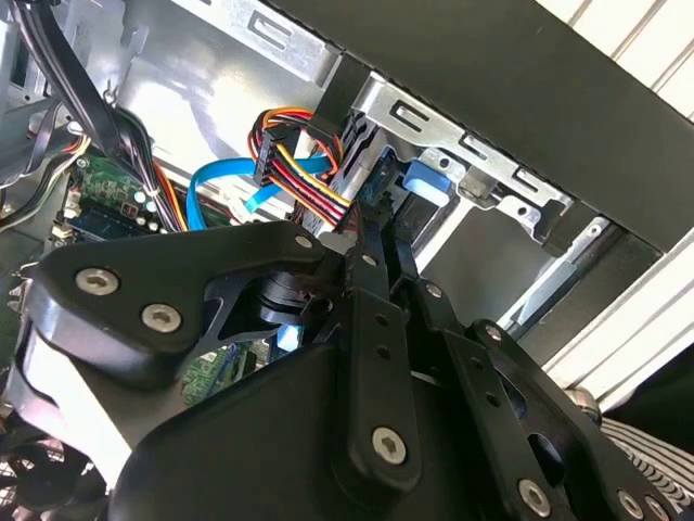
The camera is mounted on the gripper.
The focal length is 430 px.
1. whether the spot at <647, 441> is farther from the viewer than the spot at <273, 232>
(Y/N)
Y
2. Can you see whether the spot at <50, 340> or the spot at <51, 471> is farther from the camera?
the spot at <51, 471>
3. From this vantage point, how far off is the spot at <398, 364>?
84 mm
4. what depth is the spot at <328, 81> at
128 mm
5. Estimate how far from the lens the spot at <505, 168> is.
139 mm
6. Judging from the image, how far is the spot at <51, 471> from the spot at <505, 168>?
386 mm
7. Can you estimate how far the spot at <50, 340> is from the spot at <647, 441>?
800 mm
